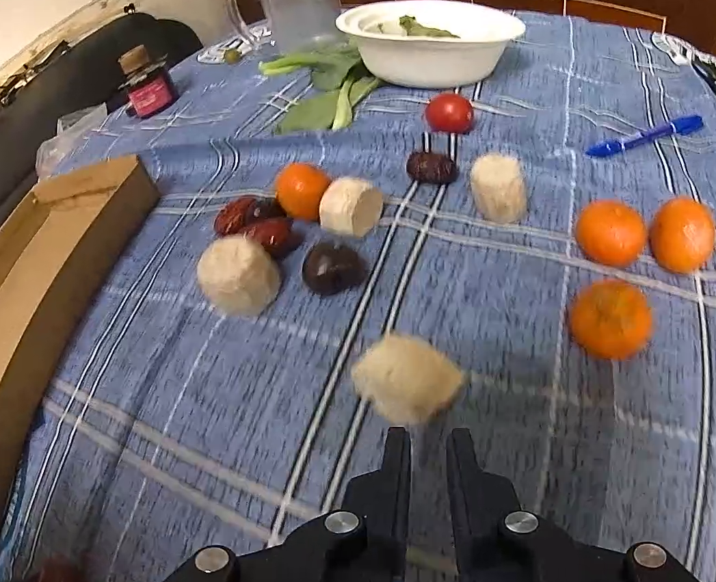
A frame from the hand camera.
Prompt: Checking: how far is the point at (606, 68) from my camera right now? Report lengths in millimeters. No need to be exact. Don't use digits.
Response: Two hundred ninety-nine millimetres

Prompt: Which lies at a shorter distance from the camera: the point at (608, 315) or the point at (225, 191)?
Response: The point at (608, 315)

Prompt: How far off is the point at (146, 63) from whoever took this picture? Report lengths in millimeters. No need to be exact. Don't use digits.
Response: Four hundred eight millimetres

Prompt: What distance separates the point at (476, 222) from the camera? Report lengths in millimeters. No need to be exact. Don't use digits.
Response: Two hundred seven millimetres

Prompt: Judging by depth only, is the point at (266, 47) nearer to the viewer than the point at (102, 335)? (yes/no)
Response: No

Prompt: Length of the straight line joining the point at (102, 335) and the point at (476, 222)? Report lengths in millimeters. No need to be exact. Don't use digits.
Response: Two hundred twenty-six millimetres

